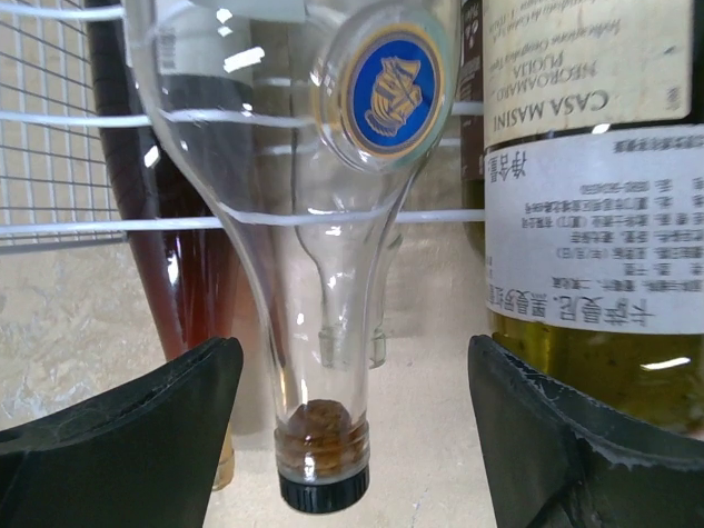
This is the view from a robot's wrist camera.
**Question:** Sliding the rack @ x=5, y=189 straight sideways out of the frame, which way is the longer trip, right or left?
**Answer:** right

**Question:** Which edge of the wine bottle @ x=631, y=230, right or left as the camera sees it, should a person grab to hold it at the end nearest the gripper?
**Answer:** left

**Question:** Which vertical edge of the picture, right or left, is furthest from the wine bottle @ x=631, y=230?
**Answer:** left

